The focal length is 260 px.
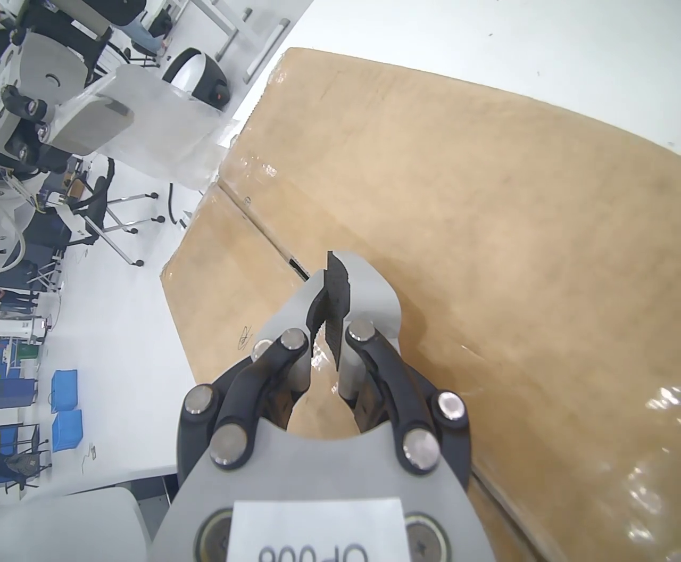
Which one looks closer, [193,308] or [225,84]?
[193,308]

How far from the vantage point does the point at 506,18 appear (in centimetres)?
25.6

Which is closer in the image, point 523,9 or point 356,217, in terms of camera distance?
point 356,217

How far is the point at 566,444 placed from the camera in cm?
7.9

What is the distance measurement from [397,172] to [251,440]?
0.411 feet

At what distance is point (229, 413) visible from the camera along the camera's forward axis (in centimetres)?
6.0

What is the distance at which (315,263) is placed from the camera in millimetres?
149

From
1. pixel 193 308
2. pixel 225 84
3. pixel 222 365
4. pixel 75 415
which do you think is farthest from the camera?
pixel 75 415

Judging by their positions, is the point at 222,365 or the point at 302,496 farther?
the point at 222,365

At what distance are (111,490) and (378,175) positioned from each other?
58.5 cm

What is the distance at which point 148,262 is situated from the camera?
2005 mm

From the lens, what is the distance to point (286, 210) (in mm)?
167

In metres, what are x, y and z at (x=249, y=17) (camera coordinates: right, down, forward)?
(-0.657, -1.980, 1.876)

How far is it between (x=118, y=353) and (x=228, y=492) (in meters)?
2.787

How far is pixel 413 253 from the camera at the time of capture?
0.119 m

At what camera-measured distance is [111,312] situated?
225.6 cm

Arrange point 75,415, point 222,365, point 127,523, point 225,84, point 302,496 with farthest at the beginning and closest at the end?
1. point 75,415
2. point 225,84
3. point 127,523
4. point 222,365
5. point 302,496

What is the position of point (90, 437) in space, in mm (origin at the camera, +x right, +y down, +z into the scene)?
(-2278, 1575, 2203)

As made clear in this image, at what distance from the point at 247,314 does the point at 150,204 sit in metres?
2.565

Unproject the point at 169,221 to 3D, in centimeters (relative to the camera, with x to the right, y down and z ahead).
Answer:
(-125.3, -37.3, 193.2)

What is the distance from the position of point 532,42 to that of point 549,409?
0.350m

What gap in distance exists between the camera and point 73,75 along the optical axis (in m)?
0.147

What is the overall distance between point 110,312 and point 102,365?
485 millimetres
